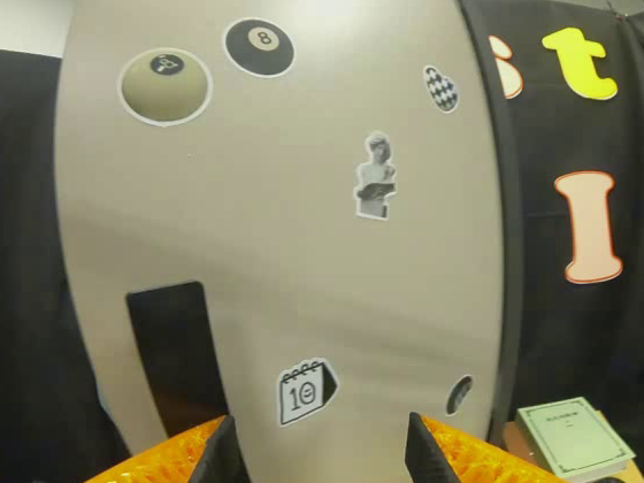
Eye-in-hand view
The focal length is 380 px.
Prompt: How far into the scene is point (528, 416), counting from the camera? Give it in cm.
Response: Depth: 59.1 cm.

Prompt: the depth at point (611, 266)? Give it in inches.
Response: Roughly 27.9 in from the viewpoint.

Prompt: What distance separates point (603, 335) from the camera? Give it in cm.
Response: 71.3 cm, roughly.

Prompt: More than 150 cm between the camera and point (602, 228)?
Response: Nope.

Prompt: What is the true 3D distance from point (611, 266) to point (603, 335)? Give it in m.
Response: They're about 0.204 m apart.

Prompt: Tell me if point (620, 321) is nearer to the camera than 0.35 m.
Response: Nope.

